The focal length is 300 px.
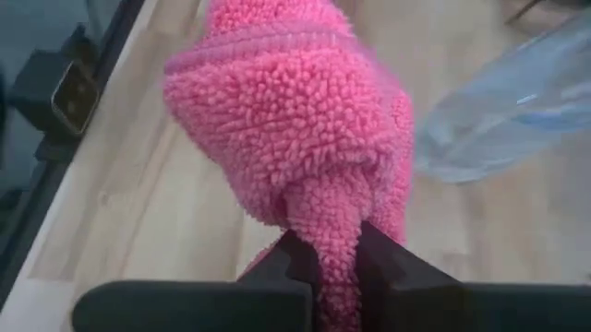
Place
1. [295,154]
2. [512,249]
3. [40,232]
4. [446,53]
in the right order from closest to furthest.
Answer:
[295,154]
[40,232]
[512,249]
[446,53]

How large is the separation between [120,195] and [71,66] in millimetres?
99

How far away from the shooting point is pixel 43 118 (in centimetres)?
20.9

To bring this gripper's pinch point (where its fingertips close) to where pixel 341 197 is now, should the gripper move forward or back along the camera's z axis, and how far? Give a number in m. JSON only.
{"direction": "back", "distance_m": 0.028}

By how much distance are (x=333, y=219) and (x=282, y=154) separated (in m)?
0.022

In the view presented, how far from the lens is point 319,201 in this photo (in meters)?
0.080

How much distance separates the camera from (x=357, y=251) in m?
0.074

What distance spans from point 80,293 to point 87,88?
6.06 inches

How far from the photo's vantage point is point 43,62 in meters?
0.206

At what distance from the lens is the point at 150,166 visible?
249 mm

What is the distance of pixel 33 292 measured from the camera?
195 mm

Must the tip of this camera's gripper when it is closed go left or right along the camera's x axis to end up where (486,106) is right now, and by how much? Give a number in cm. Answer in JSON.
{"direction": "right", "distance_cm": 13.7}

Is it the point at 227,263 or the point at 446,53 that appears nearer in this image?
the point at 227,263

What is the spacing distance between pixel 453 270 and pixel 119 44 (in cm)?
38.7

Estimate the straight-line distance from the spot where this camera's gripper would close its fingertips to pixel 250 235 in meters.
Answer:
0.149

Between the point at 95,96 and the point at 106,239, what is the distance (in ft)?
0.397

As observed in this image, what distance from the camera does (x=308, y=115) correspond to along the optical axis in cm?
7.8

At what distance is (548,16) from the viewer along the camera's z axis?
53.1cm

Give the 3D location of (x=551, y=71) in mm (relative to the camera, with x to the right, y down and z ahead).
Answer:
(171, -65, 200)

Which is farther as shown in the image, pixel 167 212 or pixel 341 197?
pixel 167 212

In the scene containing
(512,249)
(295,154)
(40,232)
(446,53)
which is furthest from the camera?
(446,53)

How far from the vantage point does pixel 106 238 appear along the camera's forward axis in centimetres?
21.9

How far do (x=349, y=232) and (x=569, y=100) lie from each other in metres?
0.221

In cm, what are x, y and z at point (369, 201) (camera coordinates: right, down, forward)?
(2.1, 1.0, 8.6)

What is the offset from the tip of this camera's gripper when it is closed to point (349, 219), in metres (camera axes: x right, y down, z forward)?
(0.003, -0.004, -0.029)

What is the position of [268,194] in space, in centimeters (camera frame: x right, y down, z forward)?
(-0.8, 0.7, 8.3)

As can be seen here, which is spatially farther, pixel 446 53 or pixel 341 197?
pixel 446 53
